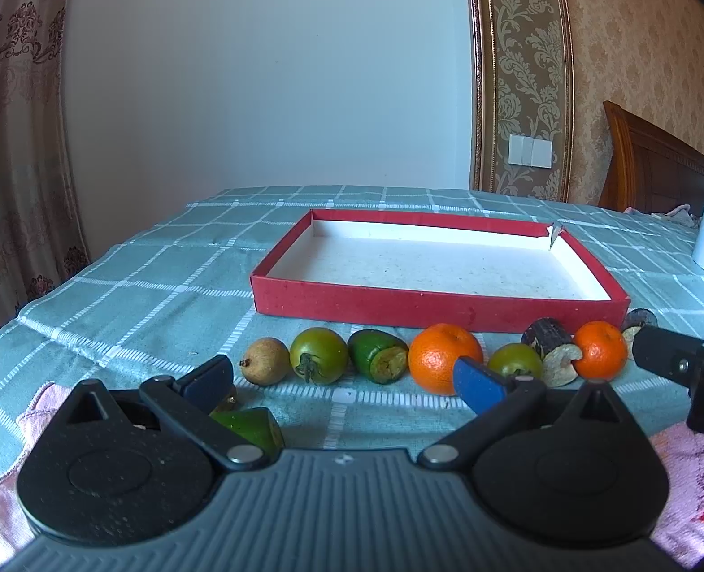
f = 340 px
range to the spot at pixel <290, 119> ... 82 cm
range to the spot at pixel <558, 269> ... 33 cm
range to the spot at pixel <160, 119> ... 75 cm
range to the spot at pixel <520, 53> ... 72 cm
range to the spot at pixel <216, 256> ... 37 cm
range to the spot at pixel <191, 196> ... 87 cm
